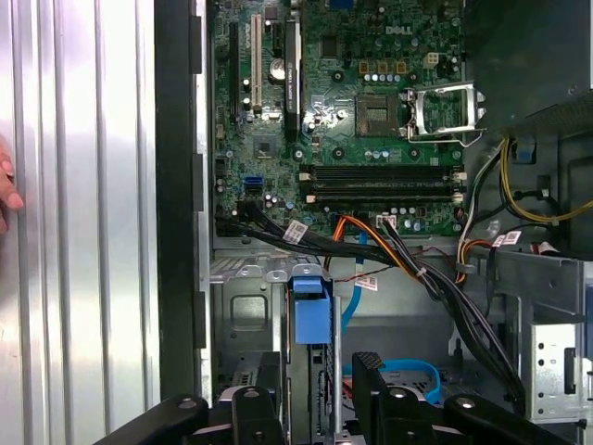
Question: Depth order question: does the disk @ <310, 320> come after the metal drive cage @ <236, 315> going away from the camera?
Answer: No.

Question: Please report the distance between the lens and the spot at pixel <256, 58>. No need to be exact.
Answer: It's 343mm away.

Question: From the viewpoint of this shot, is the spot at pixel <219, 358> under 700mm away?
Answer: Yes.

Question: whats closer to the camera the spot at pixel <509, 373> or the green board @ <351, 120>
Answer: The spot at pixel <509, 373>, by the look of it.

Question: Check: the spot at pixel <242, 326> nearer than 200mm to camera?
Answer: No.

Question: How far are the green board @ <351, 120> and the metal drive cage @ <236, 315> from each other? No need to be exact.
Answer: ~226mm

